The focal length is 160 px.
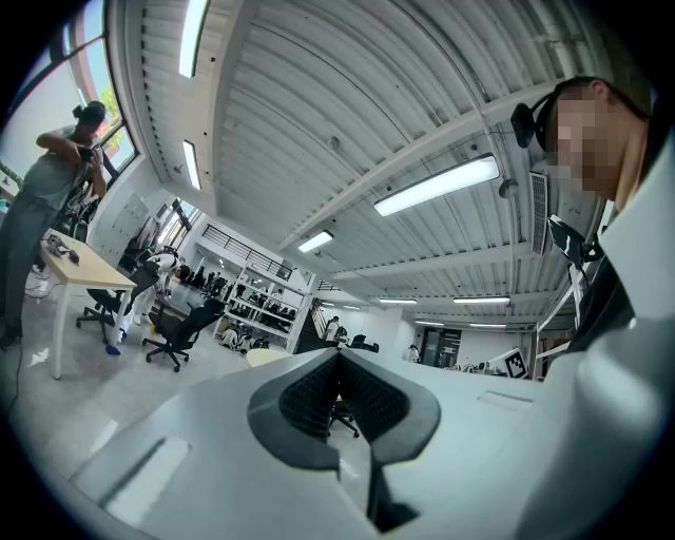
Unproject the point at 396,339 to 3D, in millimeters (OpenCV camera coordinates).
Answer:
(1890, 2241, 4625)

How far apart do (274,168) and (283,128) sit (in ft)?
2.191

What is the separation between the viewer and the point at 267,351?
1.448 metres

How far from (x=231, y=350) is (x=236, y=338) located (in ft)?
0.951

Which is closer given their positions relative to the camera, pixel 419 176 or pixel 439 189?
pixel 439 189

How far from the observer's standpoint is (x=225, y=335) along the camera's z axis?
8.972ft

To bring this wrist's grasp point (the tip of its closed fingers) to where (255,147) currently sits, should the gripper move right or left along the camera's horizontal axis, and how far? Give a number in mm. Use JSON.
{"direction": "left", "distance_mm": 1071}

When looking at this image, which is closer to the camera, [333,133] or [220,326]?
[333,133]

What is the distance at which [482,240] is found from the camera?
181.0cm

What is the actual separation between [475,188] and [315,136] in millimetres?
1777

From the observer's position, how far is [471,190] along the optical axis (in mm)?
1292

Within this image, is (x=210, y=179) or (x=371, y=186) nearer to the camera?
(x=371, y=186)

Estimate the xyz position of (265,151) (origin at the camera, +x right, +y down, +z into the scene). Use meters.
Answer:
(-0.931, -1.538, 1.695)

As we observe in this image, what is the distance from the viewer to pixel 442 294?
3.907 meters

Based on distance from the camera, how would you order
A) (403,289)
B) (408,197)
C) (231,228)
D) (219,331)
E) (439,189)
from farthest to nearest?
(403,289), (231,228), (219,331), (408,197), (439,189)

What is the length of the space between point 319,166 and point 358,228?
1238 mm

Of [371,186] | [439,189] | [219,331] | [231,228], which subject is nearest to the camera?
[439,189]

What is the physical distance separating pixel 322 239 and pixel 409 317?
14.509 feet

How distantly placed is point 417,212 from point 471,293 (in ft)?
9.912

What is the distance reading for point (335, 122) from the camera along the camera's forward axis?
1.206 metres

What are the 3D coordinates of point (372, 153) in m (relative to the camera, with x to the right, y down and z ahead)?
(0.375, -1.191, 1.406)

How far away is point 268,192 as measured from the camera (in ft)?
8.195

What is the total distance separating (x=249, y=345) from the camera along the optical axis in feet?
9.941

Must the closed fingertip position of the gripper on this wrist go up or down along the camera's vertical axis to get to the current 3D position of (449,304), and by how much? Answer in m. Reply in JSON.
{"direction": "down", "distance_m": 0.981}

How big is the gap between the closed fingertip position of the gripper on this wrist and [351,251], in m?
3.476

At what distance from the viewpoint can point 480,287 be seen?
285.4cm

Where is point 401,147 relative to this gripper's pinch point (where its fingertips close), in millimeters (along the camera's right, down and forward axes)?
(614, -1222, 1131)
